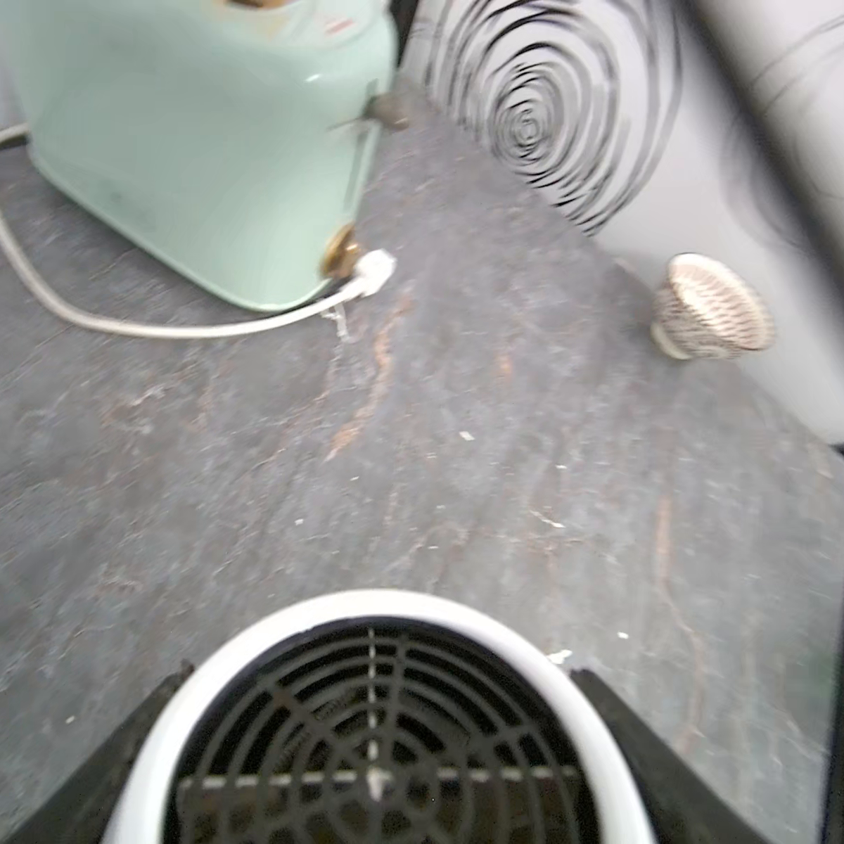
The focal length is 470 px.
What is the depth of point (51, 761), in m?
0.206
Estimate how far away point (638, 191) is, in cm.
55.2
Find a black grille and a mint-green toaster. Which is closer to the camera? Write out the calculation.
Black grille: at (378, 733), depth ~ 7.2 cm
Mint-green toaster: at (205, 112), depth ~ 24.0 cm
Compare the depths: 7.2 < 24.0
Answer: black grille
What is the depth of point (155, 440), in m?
0.285
